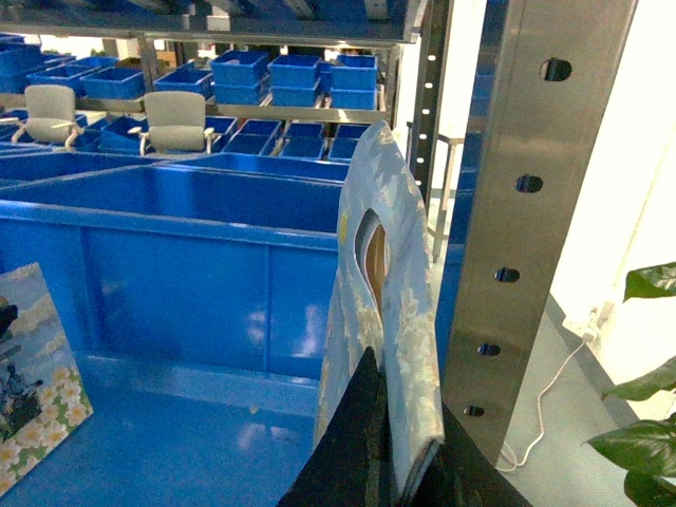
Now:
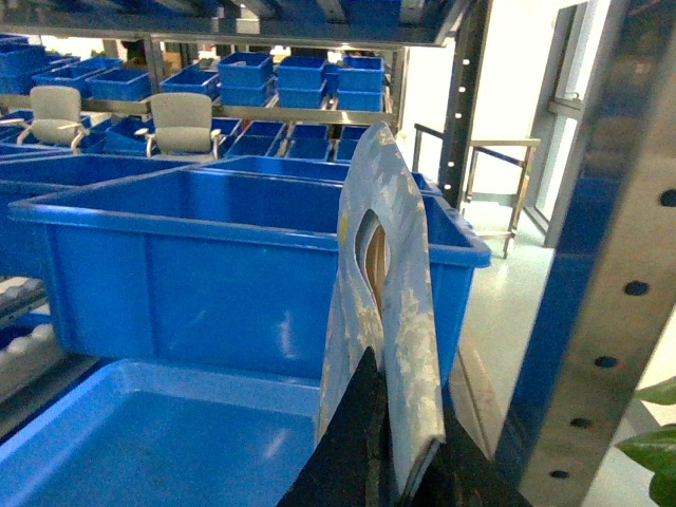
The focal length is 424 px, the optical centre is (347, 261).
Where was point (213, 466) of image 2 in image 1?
[138, 455]
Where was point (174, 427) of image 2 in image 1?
[107, 417]
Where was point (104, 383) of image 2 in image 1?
hidden
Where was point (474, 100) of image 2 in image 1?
[440, 97]
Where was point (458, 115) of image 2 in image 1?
[426, 111]
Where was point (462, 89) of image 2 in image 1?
[429, 85]
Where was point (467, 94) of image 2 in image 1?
[433, 90]
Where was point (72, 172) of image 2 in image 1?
[52, 170]
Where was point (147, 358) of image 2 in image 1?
[89, 350]
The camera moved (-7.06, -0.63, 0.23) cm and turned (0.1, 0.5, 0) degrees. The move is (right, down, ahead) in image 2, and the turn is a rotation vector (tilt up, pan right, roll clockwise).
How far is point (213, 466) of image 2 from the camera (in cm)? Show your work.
Same point in image 1: (138, 455)
Lens distortion: small
With the camera's turn undone = (138, 455) rotated by (-0.1, -0.5, 0) degrees = (133, 457)
Disparity in x = 133 - 213 = -80 px
Pixels from centre = 133 - 347 = -214 px
Depth = (focal length * move right - pixels from centre * move ahead) / disparity = (424 * (-7.06) - (-214) * 0.23) / (-80) = (-2993.44 - (-49.22)) / (-80) = -2944.22 / (-80) = 36.8 cm
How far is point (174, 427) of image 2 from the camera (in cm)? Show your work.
Same point in image 1: (107, 417)
Lens distortion: small
With the camera's turn undone = (107, 417) rotated by (-0.1, -0.5, 0) degrees = (102, 419)
Disparity in x = 102 - 174 = -72 px
Pixels from centre = 102 - 347 = -245 px
Depth = (focal length * move right - pixels from centre * move ahead) / disparity = (424 * (-7.06) - (-245) * 0.23) / (-72) = (-2993.44 - (-56.35)) / (-72) = -2937.09 / (-72) = 40.8 cm
